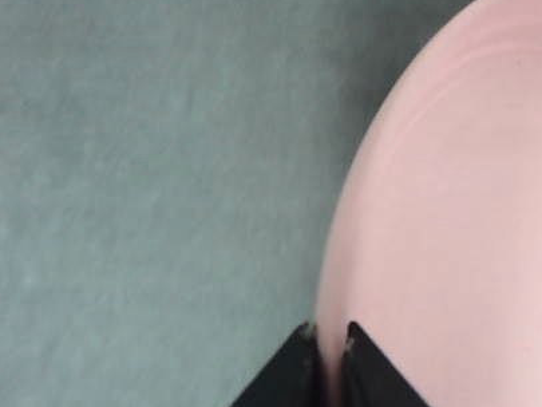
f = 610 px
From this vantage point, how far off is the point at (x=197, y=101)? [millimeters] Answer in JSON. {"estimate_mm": 386}
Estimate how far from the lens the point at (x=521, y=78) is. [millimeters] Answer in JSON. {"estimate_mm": 185}
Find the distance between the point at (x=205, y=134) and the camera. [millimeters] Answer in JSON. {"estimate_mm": 382}
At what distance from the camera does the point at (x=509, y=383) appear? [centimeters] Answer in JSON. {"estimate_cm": 18}
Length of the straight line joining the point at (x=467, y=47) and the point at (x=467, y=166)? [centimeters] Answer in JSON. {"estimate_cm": 4}
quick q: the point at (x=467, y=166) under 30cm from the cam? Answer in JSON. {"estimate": true}
